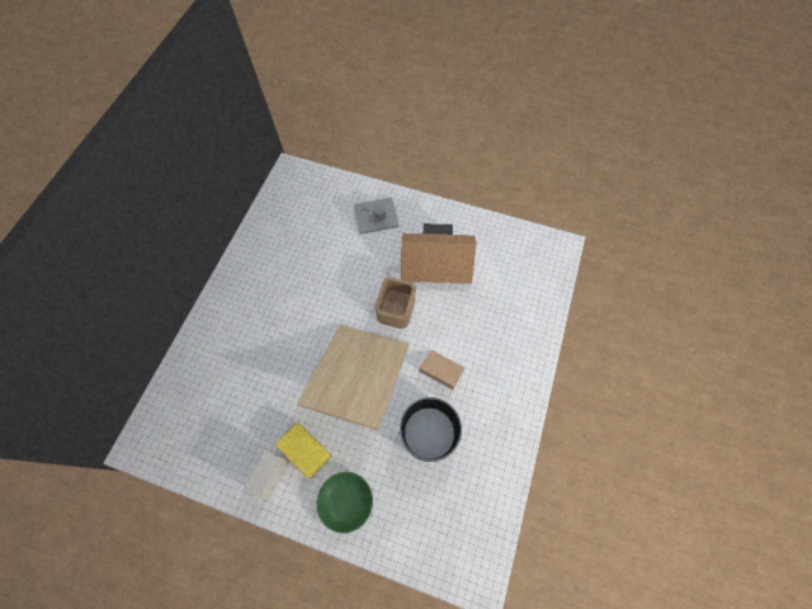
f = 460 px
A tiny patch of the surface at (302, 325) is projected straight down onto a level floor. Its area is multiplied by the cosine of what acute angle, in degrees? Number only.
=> 0
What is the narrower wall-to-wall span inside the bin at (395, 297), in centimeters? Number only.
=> 5.6
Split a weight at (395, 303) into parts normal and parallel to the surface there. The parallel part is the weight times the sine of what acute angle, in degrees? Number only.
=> 0
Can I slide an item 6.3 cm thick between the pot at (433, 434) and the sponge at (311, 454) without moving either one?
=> Yes.
